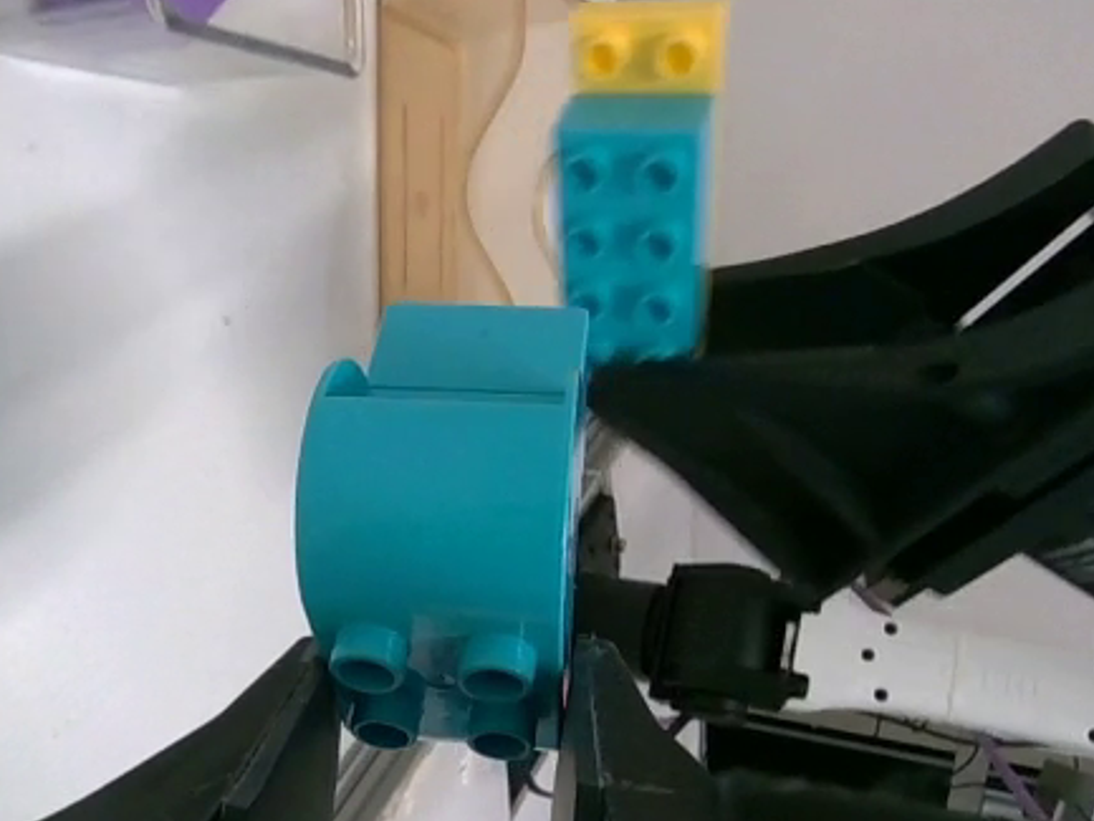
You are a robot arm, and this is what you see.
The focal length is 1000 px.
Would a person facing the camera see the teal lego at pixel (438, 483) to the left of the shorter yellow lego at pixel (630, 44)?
No.
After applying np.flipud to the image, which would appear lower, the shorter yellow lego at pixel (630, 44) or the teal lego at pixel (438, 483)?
The shorter yellow lego.
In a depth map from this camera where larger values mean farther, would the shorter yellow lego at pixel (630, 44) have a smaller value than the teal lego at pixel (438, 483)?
No.
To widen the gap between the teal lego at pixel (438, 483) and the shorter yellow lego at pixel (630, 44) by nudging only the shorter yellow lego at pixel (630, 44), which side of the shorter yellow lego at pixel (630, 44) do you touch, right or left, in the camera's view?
Left.
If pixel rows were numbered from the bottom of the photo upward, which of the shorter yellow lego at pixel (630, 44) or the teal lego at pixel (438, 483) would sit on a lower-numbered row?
The teal lego.
